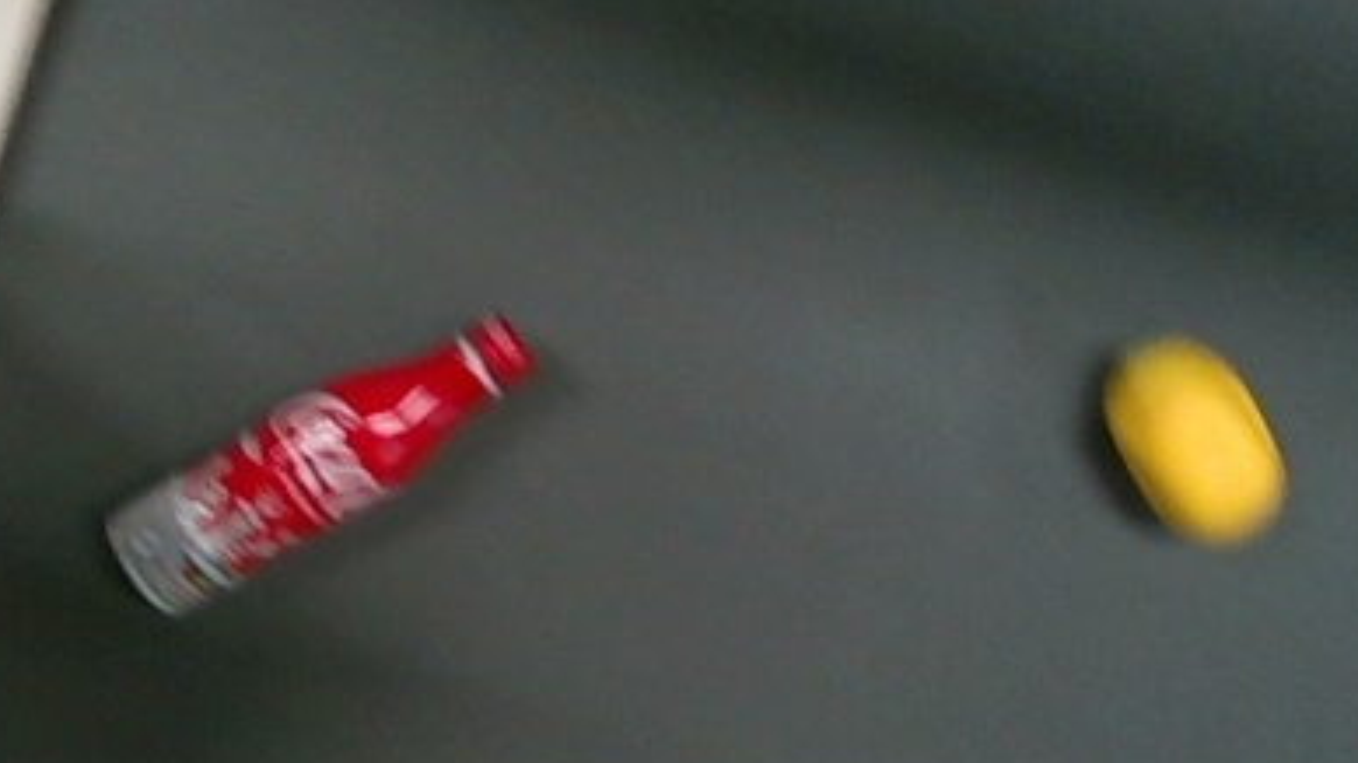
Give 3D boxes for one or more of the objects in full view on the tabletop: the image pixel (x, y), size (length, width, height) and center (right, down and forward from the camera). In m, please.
1. yellow lemon: [1191, 435], [0.088, 0.053, 0.041], [0.209, 0.026, 0.585] m
2. red bottle: [330, 453], [0.190, 0.053, 0.048], [-0.149, 0.032, 0.564] m

